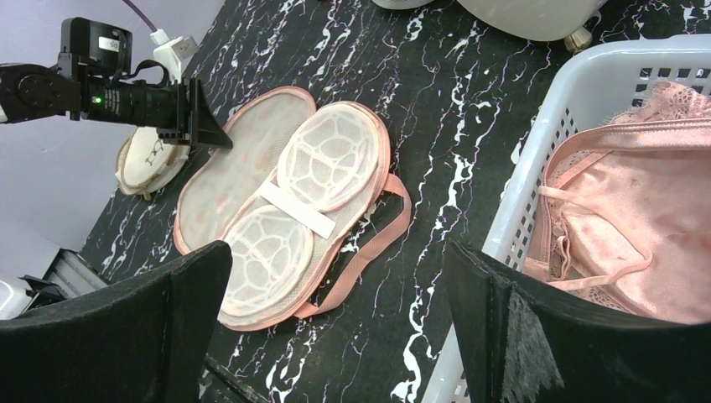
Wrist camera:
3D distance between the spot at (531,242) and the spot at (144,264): 595 mm.
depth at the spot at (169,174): 656 mm.
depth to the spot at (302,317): 403 mm.
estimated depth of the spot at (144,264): 605 mm.
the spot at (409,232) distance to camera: 398 mm.
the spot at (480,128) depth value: 407 mm.
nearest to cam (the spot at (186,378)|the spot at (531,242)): The spot at (186,378).
